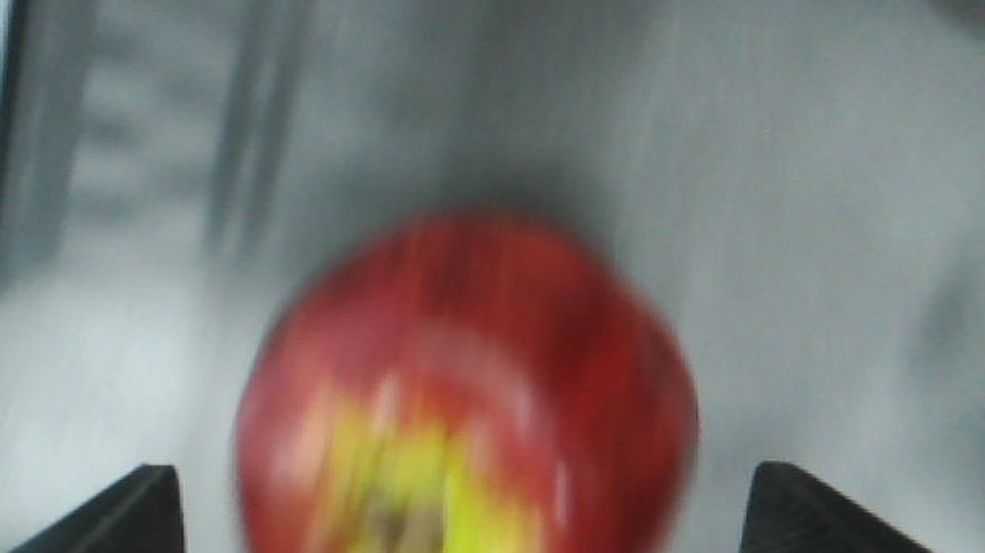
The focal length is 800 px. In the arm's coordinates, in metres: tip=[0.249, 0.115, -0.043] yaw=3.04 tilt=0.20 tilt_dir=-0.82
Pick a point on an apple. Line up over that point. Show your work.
Apple: pixel (468, 425)
Going straight down, the gripper lands at: (467, 525)
Offset right in the picture ≈ -0.001 m
Offset up in the picture ≈ 0.015 m
Picture right, in the arm's axes = (cos(yaw), sin(yaw)) = (cos(3.04), sin(3.04)) = (-0.995, 0.101)
Picture up, in the arm's axes = (-sin(yaw), cos(yaw)) = (-0.101, -0.995)
Move = offset right * picture right + offset up * picture up = -0.001 * (-0.995, 0.101) + 0.015 * (-0.101, -0.995) = (-0.001, -0.015) m
Target = tip + move = (0.249, 0.115) + (-0.001, -0.015) = (0.248, 0.100) m
Length of the move = sqrt((-0.001)^2 + (-0.015)^2) = 0.015 m
Already lined up (within 0.02 m)? 0.015 < 0.02, so yes
